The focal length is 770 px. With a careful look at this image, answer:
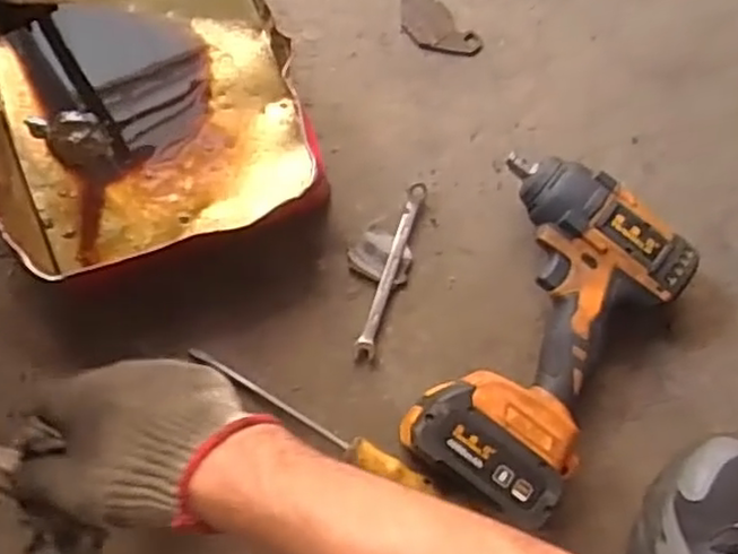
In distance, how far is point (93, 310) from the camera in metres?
0.575

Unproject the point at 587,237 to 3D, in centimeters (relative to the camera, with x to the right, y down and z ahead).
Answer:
(15.4, -2.7, 53.7)

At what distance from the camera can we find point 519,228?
594 millimetres

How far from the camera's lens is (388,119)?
0.601 metres

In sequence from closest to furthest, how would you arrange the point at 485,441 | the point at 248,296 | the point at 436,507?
the point at 436,507 → the point at 485,441 → the point at 248,296

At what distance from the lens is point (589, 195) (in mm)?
535

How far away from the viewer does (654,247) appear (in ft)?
1.753

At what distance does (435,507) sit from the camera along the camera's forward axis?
32.0cm

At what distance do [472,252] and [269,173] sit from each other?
6.62 inches

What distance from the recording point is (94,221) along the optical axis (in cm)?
58.1

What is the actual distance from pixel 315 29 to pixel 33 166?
0.789ft

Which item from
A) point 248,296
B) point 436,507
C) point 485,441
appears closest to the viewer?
point 436,507

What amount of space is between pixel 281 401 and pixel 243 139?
0.201 m

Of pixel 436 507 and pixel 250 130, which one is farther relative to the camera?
pixel 250 130

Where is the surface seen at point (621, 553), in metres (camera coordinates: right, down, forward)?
(0.186, 0.204, 0.560)

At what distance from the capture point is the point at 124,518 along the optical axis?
0.358 meters

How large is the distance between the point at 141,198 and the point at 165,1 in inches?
6.34

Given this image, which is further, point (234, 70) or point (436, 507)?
point (234, 70)

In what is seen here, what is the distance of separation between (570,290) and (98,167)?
1.198 feet

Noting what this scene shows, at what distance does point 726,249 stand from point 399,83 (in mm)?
289

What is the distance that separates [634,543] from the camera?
21.86 inches

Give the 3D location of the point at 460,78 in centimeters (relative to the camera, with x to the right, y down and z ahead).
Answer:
(7.4, -15.9, 61.5)
